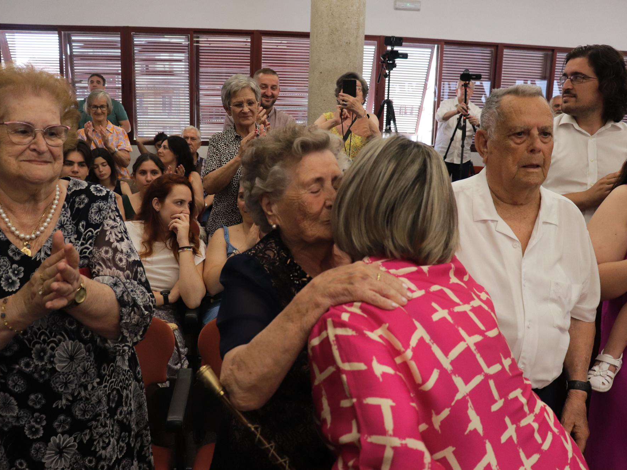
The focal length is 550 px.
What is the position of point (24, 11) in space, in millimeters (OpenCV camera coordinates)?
(-4359, -3373, 8290)

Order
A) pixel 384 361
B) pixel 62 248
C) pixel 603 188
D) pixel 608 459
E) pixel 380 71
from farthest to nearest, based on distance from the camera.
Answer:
pixel 380 71
pixel 603 188
pixel 608 459
pixel 62 248
pixel 384 361

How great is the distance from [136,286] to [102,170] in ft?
12.6

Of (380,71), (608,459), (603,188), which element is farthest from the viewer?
(380,71)

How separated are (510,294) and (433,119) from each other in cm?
821

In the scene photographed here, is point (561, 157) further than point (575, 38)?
No

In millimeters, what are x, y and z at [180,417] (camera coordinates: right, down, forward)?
(-442, 605, 1821)

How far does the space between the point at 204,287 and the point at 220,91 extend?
21.4 feet

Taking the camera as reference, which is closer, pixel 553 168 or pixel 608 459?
pixel 608 459

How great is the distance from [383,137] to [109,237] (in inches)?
35.7

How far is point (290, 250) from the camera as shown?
1623 mm

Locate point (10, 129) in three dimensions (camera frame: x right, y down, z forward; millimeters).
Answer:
(-855, -296, 1547)

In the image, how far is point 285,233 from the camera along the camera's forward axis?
162 centimetres

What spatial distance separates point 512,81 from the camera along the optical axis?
9570mm

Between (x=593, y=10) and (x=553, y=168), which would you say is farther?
(x=593, y=10)

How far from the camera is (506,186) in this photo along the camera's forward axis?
1971mm

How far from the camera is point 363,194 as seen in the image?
4.10 feet

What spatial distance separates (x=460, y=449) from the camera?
1.07 meters

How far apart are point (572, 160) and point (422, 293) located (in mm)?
2178

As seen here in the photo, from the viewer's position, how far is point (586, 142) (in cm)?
295

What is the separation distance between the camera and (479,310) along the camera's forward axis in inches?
48.2

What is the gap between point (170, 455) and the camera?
82.5 inches

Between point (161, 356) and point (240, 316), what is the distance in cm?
96
